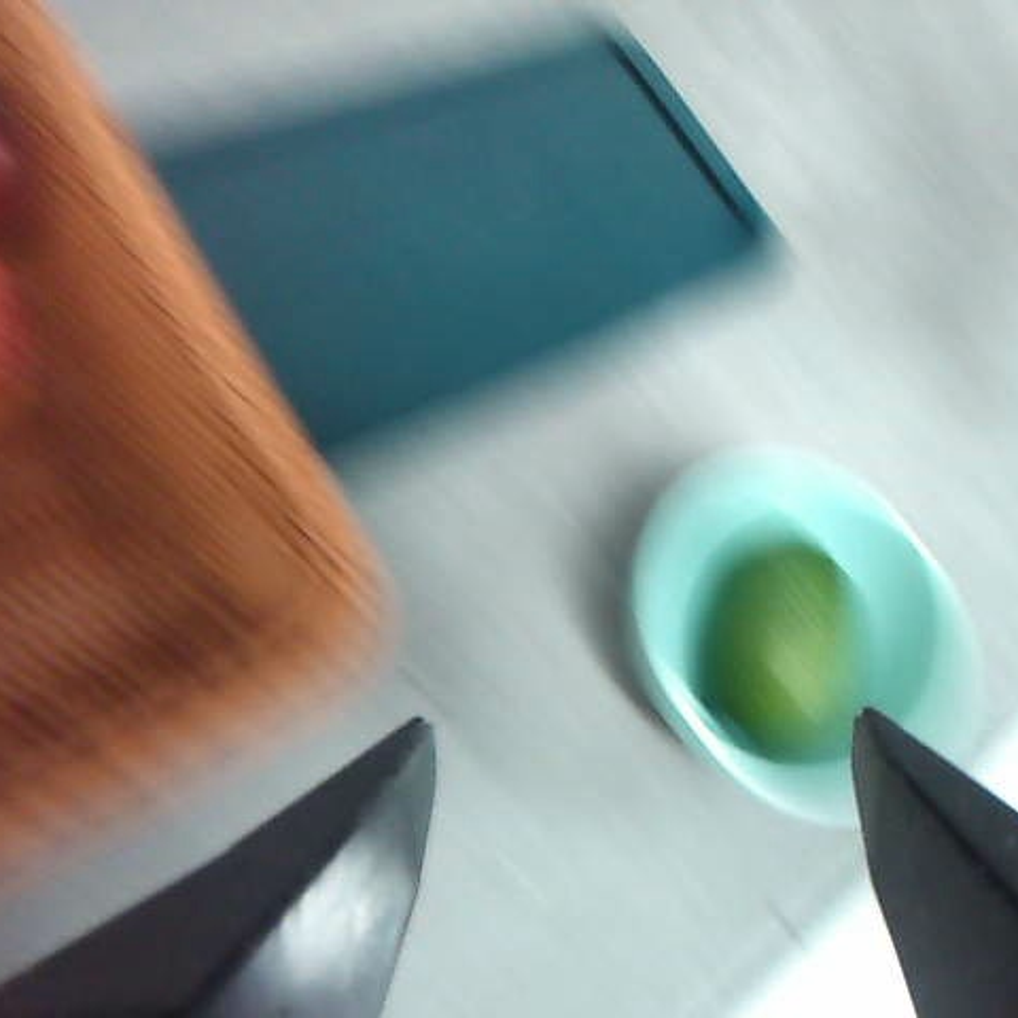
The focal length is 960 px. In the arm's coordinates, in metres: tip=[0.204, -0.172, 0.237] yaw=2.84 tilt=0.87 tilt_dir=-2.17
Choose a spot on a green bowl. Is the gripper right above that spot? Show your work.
Green bowl: at (921, 688)
Where the gripper would land: (432, 895)
Offset right in the image ≈ 0.160 m
Offset up in the image ≈ 0.069 m
Image right, in the arm's axes = (cos(yaw), sin(yaw)) = (cos(2.84), sin(2.84)) = (-0.955, 0.297)
Image up, in the arm's axes = (-sin(yaw), cos(yaw)) = (-0.297, -0.955)
Move = offset right * image right + offset up * image up = 0.160 * (-0.955, 0.297) + 0.069 * (-0.297, -0.955) = (-0.173, -0.018) m
New position = tip + move = (0.204, -0.172) + (-0.173, -0.018) = (0.031, -0.190) m
Distance to move = sqrt((-0.173)^2 + (-0.018)^2) = 0.174 m
Lined up (within 0.02 m)? 0.174 >= 0.02, so no
